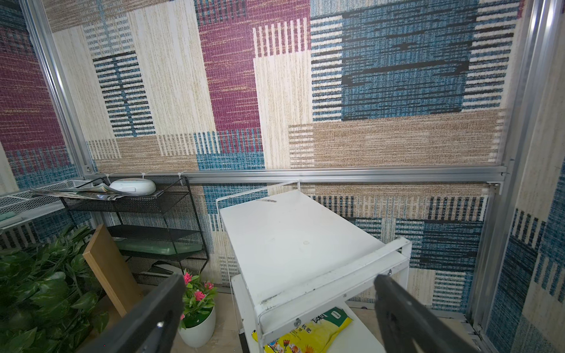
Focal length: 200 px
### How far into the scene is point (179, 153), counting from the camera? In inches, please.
24.4 inches

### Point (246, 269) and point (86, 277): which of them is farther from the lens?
Point (86, 277)

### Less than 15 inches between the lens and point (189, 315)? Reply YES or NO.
NO

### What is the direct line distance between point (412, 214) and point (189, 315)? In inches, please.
24.6 inches

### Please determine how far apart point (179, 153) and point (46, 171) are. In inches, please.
16.1 inches

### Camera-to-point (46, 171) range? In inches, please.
24.0 inches

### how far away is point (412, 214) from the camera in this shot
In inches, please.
20.9 inches

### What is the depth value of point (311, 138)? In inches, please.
20.8 inches

